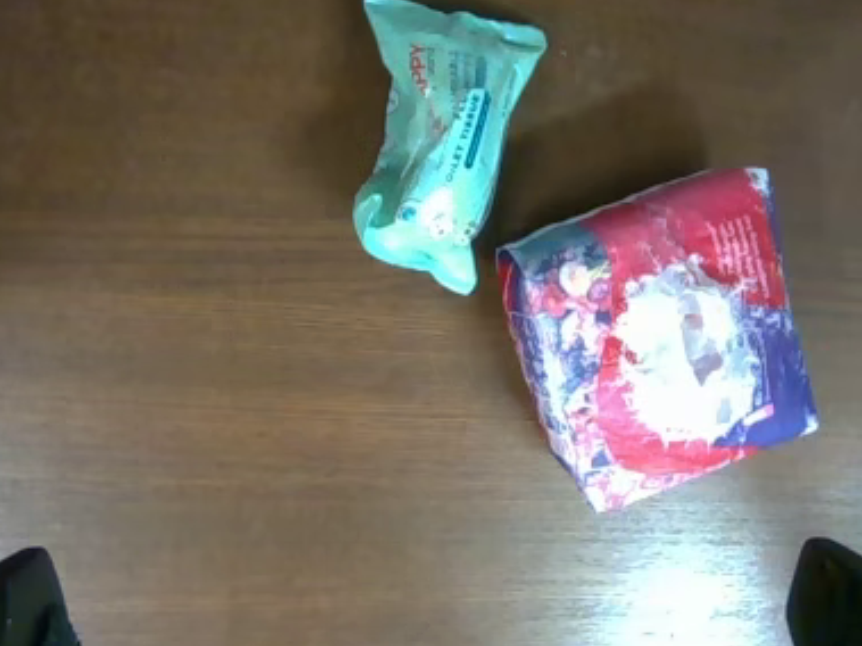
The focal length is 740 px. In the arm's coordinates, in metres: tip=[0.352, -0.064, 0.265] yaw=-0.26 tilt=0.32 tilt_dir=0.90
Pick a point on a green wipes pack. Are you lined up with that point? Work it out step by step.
Green wipes pack: pixel (458, 58)
Spot straight below the gripper: (354, 304)
Offset right in the picture ≈ 0.042 m
Offset up in the picture ≈ 0.111 m
Picture right, in the arm's axes = (cos(yaw), sin(yaw)) = (cos(-0.26), sin(-0.26)) = (0.966, -0.257)
Picture up, in the arm's axes = (-sin(yaw), cos(yaw)) = (0.257, 0.966)
Move = offset right × picture right + offset up × picture up = 0.042 × (0.966, -0.257) + 0.111 × (0.257, 0.966) = (0.069, 0.096) m
Goal = tip + move = (0.352, -0.064) + (0.069, 0.096) = (0.421, 0.032) m
Distance to move = √(0.069² + 0.096²) = 0.118 m
Lined up (within 0.02 m)? 0.118 ≥ 0.02, so no
